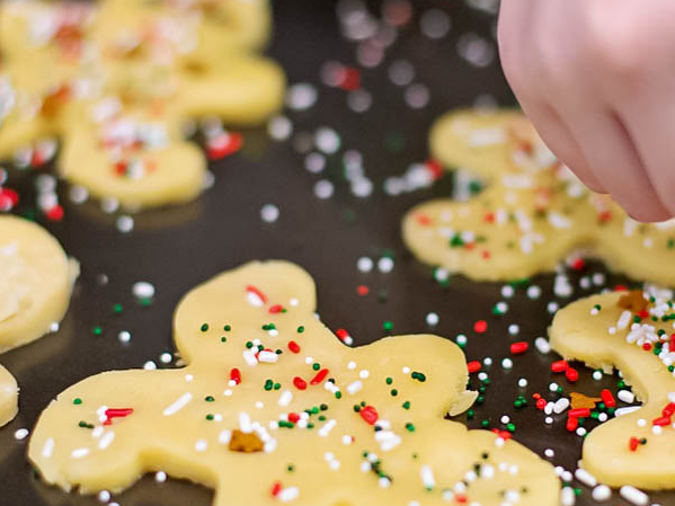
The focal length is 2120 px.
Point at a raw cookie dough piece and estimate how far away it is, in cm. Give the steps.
Pixel: (302, 435)
Edges: (77, 383), (557, 491)
Size in the image = sqrt((557 - 77)**2 + (491 - 383)**2) = 492 px
Real size ~ 8.5 cm
Depth = focal length * real size / size in the image = 2120 * 8.5 / 492 = 36.6 cm
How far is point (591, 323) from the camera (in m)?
0.392
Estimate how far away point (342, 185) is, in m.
0.436
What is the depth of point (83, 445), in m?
0.364
